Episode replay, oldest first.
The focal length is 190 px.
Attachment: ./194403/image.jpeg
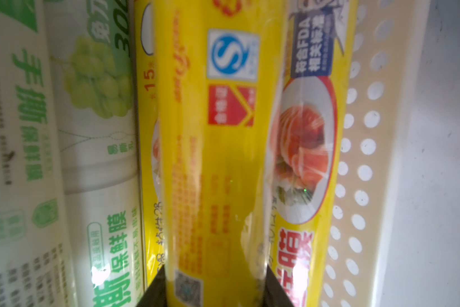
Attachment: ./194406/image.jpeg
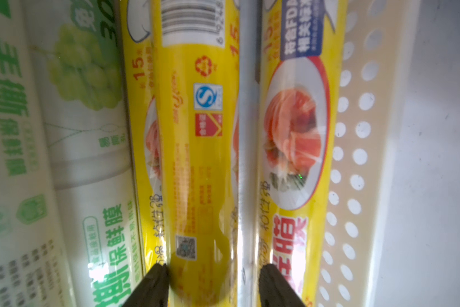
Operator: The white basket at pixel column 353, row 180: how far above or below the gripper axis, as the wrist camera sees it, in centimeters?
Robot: Up by 2.7 cm
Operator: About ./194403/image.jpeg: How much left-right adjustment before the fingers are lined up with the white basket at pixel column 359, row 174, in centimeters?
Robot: Right by 9.4 cm
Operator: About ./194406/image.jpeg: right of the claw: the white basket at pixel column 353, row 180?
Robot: Yes
